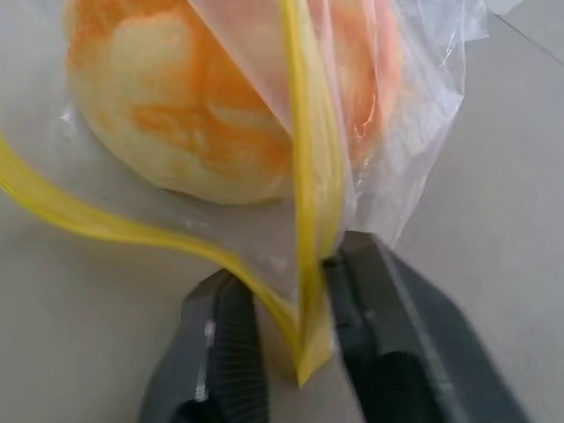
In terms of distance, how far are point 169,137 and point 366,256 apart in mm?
47

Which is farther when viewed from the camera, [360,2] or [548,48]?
[548,48]

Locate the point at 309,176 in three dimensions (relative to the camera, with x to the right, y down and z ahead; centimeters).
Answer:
(0.5, -0.6, 7.8)

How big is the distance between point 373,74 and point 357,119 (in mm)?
11

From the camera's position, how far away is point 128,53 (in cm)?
8.6

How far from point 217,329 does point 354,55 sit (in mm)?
62

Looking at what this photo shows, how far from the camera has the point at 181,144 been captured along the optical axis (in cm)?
9.3

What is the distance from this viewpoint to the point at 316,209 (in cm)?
8.0

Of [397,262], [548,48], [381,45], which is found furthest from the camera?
[548,48]

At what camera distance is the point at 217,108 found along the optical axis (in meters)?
0.087

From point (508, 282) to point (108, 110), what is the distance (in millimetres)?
115

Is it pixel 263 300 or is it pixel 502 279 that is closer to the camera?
pixel 263 300

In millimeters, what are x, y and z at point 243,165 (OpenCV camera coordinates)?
(-8, -10, 94)

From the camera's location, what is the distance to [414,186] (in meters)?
0.122

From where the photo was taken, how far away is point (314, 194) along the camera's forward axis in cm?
7.9

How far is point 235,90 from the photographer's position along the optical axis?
0.280ft

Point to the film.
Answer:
[185, 105]

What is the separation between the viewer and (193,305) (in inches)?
3.01
